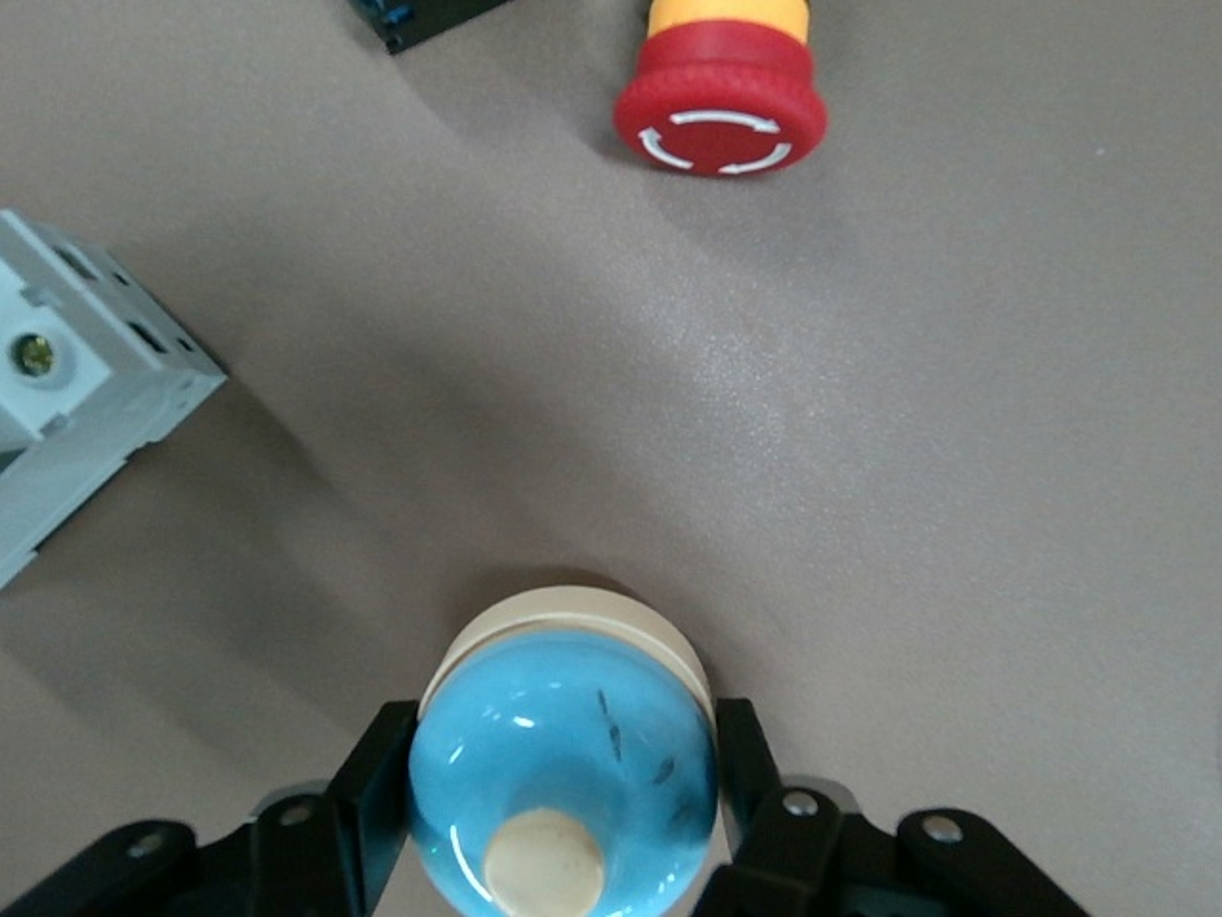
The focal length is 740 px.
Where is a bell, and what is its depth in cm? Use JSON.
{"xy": [573, 738], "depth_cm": 12.3}
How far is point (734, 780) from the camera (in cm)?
12.7
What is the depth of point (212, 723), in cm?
16.3
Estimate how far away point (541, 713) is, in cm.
12.5
